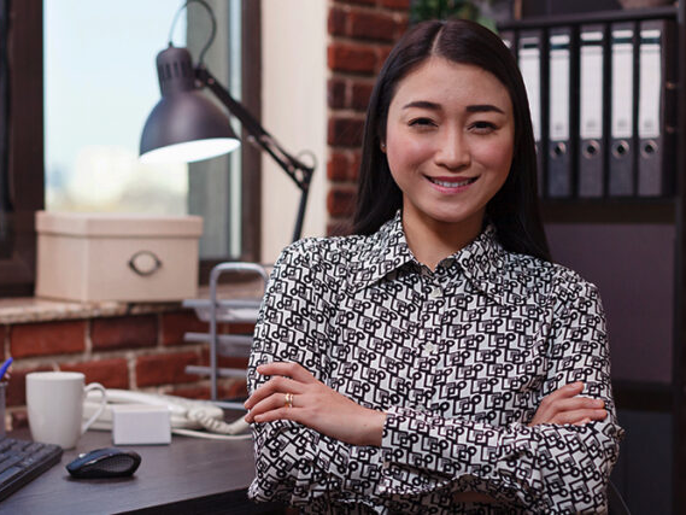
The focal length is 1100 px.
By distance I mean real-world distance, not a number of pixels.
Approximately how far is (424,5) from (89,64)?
816mm

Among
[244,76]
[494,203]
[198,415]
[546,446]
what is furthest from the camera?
[244,76]

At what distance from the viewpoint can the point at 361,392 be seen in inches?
50.4

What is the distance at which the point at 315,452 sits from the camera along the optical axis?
1202 mm

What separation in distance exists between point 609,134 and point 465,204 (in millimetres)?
1144

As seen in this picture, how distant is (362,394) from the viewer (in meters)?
1.28

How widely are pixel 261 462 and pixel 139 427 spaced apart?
473 millimetres

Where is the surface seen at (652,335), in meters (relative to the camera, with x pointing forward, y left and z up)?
(2.33, -0.64, -0.16)

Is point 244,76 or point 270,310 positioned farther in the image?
point 244,76

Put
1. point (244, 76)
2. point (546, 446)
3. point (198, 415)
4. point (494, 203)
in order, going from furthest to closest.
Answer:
point (244, 76) → point (198, 415) → point (494, 203) → point (546, 446)

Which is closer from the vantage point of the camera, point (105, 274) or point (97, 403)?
point (97, 403)

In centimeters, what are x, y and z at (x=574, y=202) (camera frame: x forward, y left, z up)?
(239, -49, 12)

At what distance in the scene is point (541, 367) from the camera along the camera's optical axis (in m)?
1.29

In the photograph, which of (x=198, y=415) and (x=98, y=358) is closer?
(x=198, y=415)

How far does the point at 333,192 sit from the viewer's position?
8.32 feet

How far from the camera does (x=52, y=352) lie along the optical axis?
6.70ft

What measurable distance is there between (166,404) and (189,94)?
53cm

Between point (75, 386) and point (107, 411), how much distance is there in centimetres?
16

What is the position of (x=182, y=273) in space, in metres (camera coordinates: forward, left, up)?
(2.18, 0.32, -0.03)

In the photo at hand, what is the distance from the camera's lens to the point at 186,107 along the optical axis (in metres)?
1.86

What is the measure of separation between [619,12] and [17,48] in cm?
122

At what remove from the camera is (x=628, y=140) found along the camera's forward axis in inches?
90.8

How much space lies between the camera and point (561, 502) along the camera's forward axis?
3.88ft
